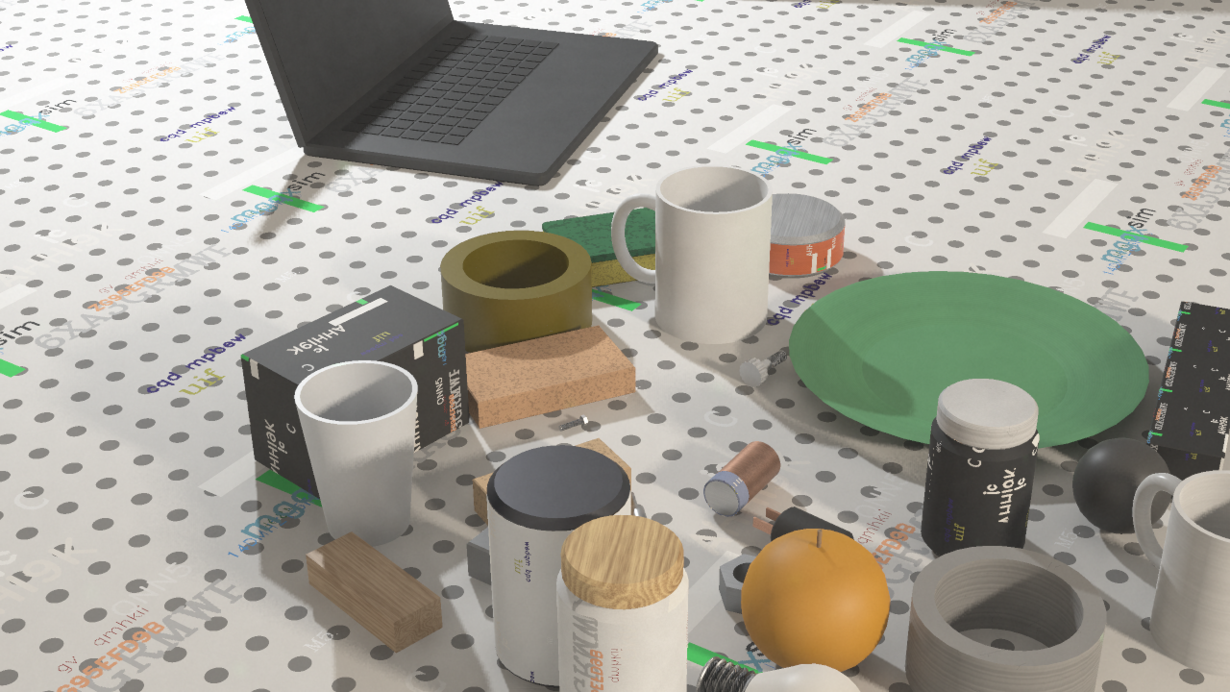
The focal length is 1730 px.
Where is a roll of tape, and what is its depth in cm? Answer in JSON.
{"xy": [1009, 605], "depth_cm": 94.3}
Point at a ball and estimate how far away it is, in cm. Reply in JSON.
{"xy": [1117, 483], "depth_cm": 99.5}
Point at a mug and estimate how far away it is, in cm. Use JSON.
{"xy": [705, 252], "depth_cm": 119.0}
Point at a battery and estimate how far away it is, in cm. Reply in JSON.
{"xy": [742, 479], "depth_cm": 103.9}
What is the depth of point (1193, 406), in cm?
108.1
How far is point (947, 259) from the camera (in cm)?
133.6
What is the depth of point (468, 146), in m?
1.502
